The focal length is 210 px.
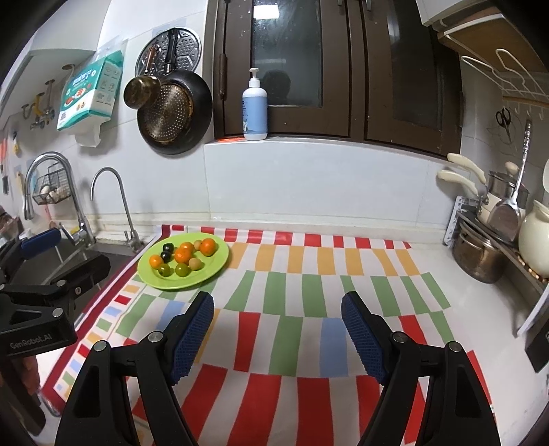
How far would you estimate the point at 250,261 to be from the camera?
18.31 inches

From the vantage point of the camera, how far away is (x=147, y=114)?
1.275 ft

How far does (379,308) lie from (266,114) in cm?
48.4

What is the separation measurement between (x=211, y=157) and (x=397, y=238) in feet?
1.78

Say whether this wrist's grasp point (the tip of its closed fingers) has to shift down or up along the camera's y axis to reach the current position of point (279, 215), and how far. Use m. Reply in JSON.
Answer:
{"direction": "up", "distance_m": 0.089}

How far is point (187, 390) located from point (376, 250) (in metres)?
0.50

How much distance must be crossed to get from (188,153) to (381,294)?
551mm

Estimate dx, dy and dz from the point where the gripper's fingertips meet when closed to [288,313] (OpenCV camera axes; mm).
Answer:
(16, 92, 204)

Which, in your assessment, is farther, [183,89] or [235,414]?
[183,89]

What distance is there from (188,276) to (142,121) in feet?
1.34

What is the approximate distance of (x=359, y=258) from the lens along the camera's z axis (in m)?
0.47

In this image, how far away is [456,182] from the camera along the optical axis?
1.309 feet

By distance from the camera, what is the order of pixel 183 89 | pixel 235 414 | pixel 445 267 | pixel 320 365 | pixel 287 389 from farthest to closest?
pixel 445 267 → pixel 183 89 → pixel 320 365 → pixel 287 389 → pixel 235 414

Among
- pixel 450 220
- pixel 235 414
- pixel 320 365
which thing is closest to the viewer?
pixel 235 414

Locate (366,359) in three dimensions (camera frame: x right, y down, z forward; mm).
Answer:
(38, 53, 74)

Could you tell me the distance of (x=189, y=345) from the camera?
77 mm

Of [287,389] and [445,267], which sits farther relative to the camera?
[445,267]

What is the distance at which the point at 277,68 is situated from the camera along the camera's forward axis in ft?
1.40

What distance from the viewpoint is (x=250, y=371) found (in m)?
0.24

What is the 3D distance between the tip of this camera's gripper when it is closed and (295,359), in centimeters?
18.6

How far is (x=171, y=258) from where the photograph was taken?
45.3 centimetres

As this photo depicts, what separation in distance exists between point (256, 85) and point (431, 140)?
511 millimetres

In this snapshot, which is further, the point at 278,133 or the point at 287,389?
the point at 278,133

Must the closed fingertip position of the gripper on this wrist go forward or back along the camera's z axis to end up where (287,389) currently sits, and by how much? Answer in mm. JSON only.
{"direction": "forward", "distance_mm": 85}

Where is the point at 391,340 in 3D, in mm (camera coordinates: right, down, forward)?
(46, 42, 69)

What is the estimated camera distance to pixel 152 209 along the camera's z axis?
56.7 cm

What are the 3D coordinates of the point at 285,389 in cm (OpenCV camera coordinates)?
(1.0, 19.3, 21.5)
